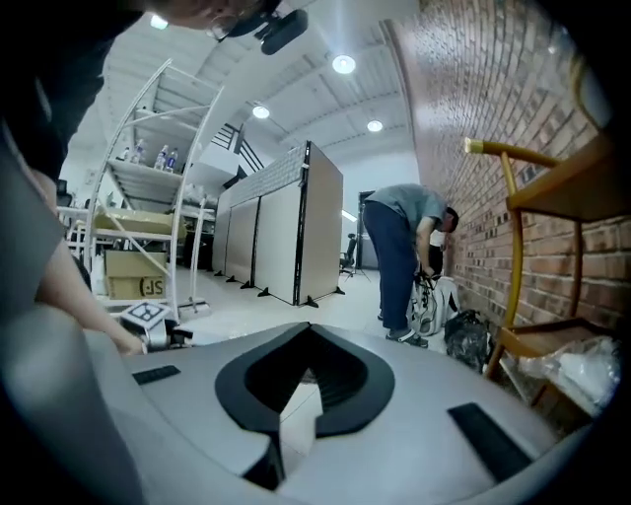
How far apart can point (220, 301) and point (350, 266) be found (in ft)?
10.752

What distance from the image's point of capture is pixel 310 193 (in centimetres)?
145.9

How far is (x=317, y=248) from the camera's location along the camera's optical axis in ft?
5.300

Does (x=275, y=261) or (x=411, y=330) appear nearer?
(x=411, y=330)

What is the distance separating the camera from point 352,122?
461.2cm

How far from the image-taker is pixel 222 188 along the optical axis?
401.8 centimetres

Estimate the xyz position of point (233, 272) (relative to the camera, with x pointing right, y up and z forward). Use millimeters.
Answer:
(-1305, -379, 2277)

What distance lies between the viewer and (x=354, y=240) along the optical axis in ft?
12.036

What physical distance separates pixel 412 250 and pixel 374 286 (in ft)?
6.309

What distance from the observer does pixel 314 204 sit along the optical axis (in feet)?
4.976

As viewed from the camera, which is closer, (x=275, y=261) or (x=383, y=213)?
(x=383, y=213)

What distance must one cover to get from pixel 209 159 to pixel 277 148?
368.1cm

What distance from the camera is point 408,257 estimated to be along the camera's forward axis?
32.42 inches

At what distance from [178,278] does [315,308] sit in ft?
7.241

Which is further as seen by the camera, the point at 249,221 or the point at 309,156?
the point at 249,221

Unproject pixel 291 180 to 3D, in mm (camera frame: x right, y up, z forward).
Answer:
(-227, 760, 1524)

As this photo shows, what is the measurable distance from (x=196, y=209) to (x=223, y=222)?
5.526ft

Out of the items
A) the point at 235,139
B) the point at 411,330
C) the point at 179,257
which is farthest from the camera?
the point at 235,139

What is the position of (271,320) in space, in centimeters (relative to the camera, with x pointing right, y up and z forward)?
(-31.5, -54.7, 107.3)

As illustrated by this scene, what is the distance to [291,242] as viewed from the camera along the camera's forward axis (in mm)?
1455

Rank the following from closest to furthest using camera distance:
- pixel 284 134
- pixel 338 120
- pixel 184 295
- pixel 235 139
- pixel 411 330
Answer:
pixel 411 330
pixel 184 295
pixel 235 139
pixel 338 120
pixel 284 134

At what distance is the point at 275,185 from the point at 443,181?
2.287 meters

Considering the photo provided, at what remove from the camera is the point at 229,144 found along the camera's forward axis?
322.1 cm
